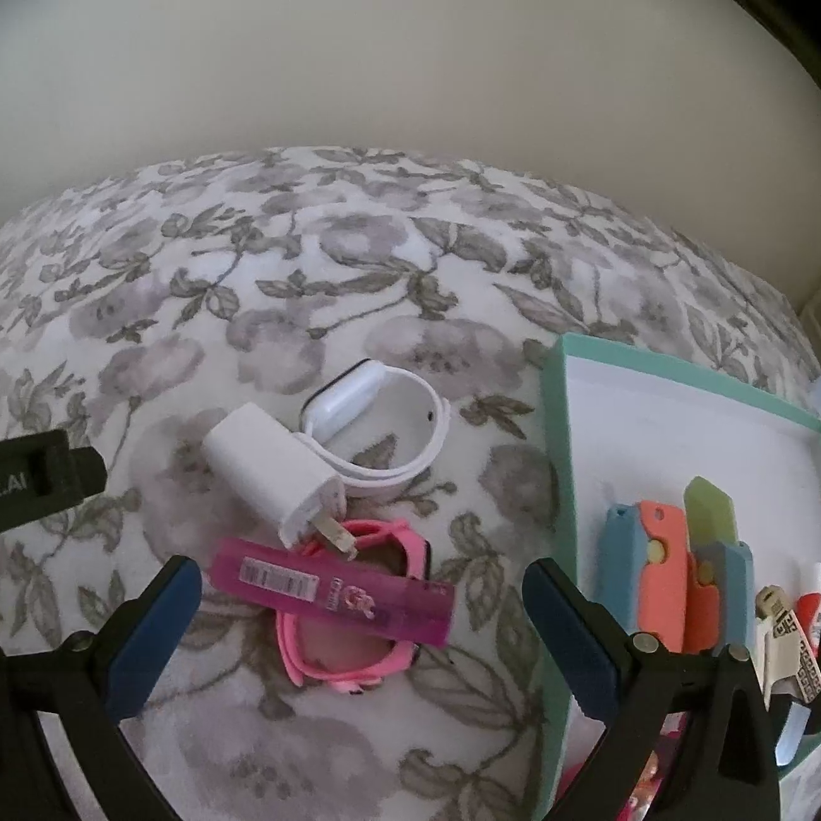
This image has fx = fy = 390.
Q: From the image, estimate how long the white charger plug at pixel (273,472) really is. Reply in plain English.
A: It measures roughly 0.061 m.
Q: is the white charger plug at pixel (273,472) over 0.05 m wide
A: no
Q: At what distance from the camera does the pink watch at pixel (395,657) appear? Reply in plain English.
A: I'd say 0.110 m.
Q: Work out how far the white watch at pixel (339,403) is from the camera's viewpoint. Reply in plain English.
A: I'd estimate 0.139 m.
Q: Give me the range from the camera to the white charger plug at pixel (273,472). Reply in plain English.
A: 0.115 m from the camera.
